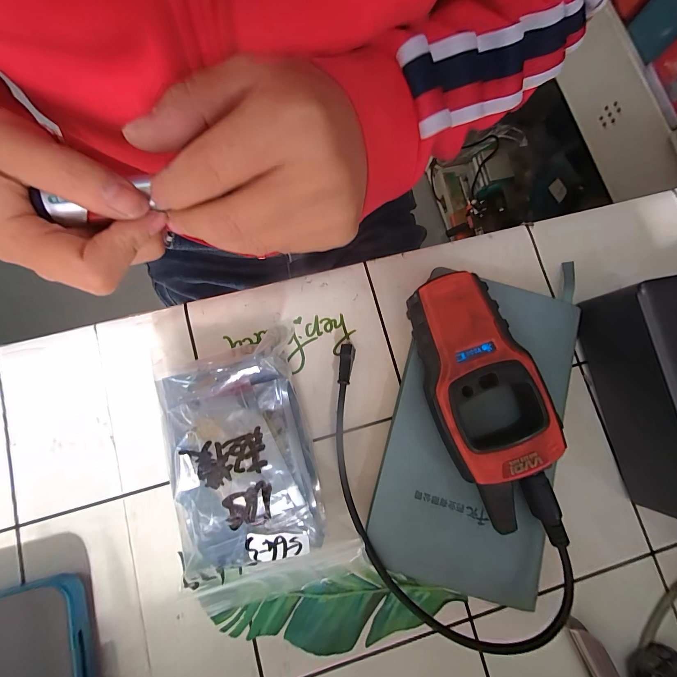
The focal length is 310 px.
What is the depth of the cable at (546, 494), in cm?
17.0
